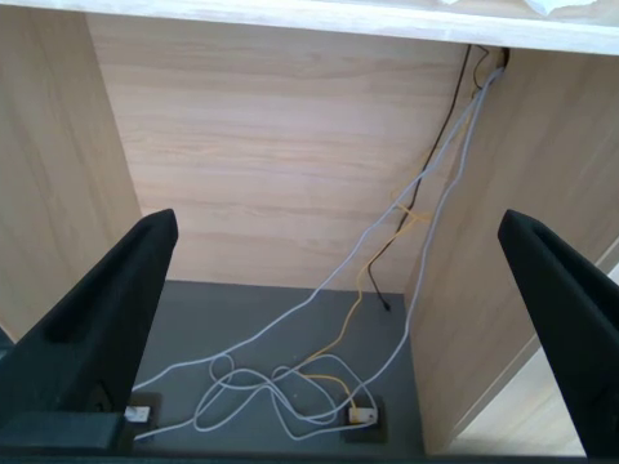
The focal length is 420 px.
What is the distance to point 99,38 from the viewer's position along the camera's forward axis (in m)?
0.815

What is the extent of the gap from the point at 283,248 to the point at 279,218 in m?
0.109

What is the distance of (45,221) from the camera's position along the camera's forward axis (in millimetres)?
716

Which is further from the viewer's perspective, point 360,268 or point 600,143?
point 360,268

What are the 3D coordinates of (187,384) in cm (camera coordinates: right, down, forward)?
(-30.8, 38.7, 110.0)

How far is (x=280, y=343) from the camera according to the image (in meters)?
1.183

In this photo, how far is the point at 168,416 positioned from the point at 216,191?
55.0 cm

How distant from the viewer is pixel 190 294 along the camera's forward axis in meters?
1.270

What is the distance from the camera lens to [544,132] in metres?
0.646

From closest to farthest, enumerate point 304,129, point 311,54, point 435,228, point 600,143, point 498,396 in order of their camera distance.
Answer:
point 600,143 → point 498,396 → point 311,54 → point 304,129 → point 435,228

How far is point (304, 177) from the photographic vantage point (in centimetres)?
102.4

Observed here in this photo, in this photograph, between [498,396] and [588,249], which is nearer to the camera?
[588,249]

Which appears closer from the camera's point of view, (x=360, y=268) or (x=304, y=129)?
(x=304, y=129)

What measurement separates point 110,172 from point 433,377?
0.847 meters

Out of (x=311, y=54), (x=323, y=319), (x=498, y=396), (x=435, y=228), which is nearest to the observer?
(x=498, y=396)

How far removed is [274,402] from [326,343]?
209 millimetres

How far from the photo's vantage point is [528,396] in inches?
28.42

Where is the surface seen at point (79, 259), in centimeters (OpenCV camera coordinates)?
(-43.1, 5.4, 82.4)

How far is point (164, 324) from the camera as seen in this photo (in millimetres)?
1209

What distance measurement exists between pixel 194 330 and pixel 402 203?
0.648m

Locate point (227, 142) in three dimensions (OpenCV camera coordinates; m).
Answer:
(-0.179, -0.189, 0.961)

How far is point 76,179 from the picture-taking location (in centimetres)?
80.1

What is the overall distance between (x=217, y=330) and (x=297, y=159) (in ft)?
1.740
